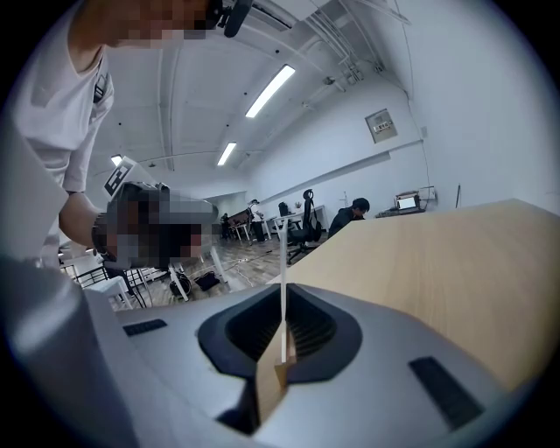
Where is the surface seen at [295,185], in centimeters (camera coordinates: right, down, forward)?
(32.1, -106.5, 379.8)

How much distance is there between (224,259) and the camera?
367.6 centimetres

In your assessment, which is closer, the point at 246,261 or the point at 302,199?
the point at 246,261

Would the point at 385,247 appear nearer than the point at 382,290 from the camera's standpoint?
No

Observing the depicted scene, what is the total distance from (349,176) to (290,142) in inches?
73.49

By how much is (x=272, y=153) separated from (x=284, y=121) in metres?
1.19

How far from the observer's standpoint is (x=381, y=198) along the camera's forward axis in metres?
2.31

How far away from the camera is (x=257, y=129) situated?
3187 mm

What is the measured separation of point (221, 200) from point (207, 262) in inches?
116.83

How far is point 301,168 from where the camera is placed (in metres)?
3.43

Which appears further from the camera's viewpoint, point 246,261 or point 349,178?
point 246,261

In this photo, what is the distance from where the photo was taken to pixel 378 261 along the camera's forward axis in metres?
0.33

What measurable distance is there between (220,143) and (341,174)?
11.680ft

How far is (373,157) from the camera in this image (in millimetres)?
2181

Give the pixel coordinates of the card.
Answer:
(283,254)

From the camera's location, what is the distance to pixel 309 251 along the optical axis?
8.059ft

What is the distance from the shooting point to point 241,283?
2.11m

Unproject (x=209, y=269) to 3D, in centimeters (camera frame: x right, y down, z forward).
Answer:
(-202.3, 129.5, 318.3)
